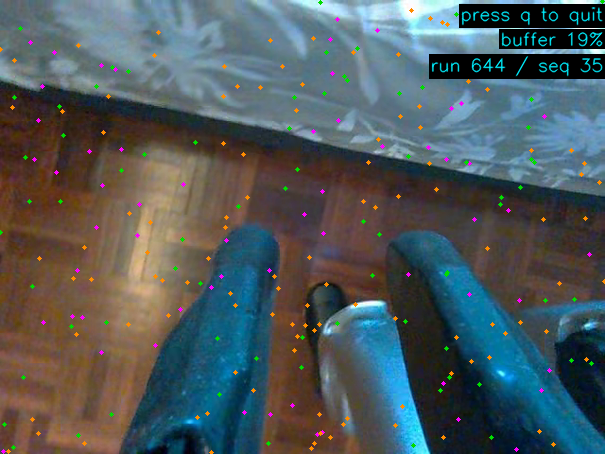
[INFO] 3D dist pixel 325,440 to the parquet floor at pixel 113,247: 0.51 m
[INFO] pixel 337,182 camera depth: 0.66 m
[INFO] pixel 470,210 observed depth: 0.67 m
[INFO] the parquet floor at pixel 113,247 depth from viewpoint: 0.65 m
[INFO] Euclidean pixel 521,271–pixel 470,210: 0.15 m
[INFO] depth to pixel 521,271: 0.68 m
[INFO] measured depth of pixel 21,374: 0.64 m
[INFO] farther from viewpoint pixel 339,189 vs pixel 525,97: pixel 339,189
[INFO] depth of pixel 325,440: 0.68 m
